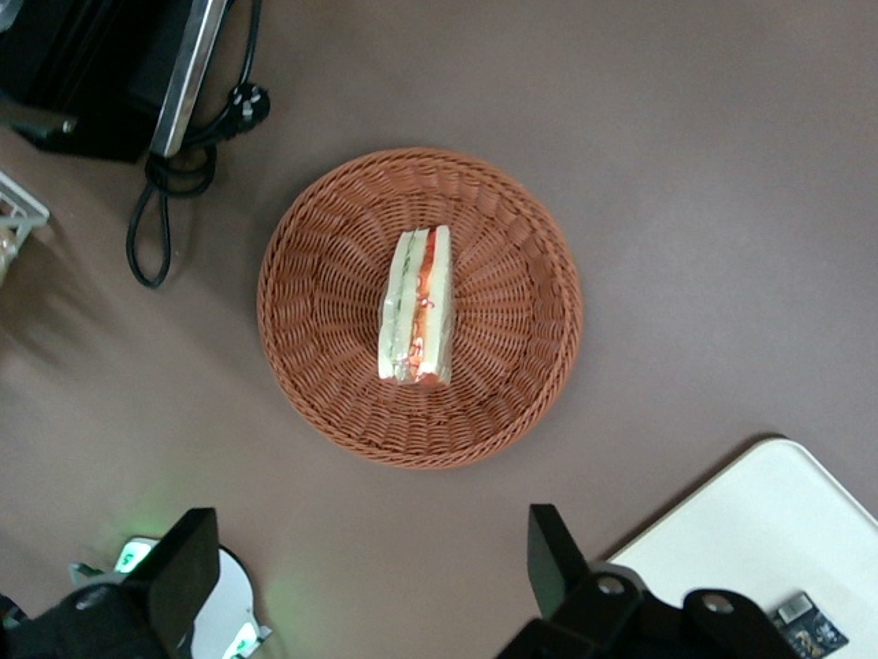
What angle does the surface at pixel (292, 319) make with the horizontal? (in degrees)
roughly 58°
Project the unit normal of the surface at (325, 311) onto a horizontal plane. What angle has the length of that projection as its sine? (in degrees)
roughly 2°
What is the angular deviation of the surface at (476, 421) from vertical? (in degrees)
roughly 32°
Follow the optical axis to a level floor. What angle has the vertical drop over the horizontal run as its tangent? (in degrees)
roughly 76°
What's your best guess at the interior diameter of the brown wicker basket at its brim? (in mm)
roughly 272 millimetres
